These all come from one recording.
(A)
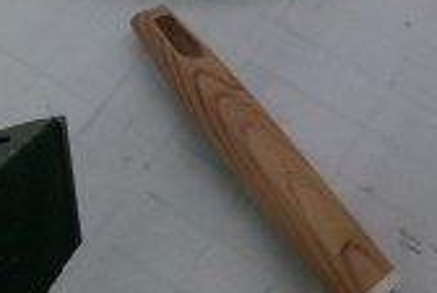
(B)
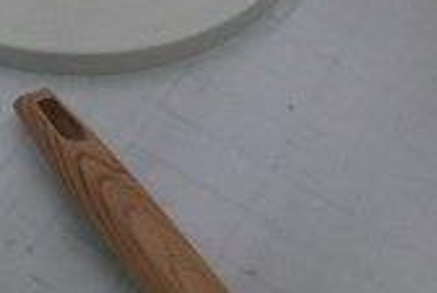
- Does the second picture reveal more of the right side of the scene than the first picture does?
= yes
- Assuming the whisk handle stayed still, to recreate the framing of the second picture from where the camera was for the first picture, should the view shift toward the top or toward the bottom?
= toward the top
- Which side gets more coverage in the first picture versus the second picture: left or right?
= left
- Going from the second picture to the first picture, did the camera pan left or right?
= left
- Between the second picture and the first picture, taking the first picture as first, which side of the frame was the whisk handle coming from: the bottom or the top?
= the top
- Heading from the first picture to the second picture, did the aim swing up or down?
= up
